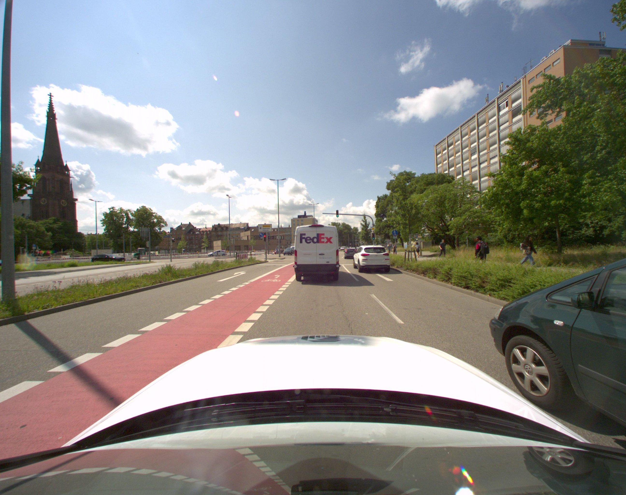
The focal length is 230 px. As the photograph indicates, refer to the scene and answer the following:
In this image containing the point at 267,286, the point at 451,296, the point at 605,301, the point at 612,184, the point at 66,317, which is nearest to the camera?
the point at 605,301

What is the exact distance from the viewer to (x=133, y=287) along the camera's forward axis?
845 centimetres

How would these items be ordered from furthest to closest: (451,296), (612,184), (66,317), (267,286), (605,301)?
(612,184), (267,286), (451,296), (66,317), (605,301)

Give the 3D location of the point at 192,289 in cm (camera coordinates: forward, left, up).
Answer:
(892, 476, -162)

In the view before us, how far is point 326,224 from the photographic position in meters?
10.1

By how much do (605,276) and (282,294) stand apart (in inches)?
274

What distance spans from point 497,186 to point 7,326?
2061 cm

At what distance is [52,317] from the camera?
5265 millimetres

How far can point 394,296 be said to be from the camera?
7250 millimetres

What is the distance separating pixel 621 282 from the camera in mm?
1733

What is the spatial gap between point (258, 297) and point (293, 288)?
192 centimetres

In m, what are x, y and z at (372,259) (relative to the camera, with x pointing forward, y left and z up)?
(13.33, -3.12, -0.76)

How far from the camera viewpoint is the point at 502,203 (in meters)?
12.7

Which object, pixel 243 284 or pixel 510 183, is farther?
pixel 510 183

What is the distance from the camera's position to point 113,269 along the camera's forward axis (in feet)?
66.8

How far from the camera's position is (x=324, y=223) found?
1020cm

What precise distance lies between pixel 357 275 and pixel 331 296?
550 centimetres

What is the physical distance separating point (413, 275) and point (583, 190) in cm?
921

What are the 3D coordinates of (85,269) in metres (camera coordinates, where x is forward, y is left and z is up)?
(19.53, 19.30, -1.94)

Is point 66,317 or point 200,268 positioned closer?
point 66,317

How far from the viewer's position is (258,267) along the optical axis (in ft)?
59.9

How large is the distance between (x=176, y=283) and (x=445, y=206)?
95.4 ft

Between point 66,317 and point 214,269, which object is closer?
point 66,317
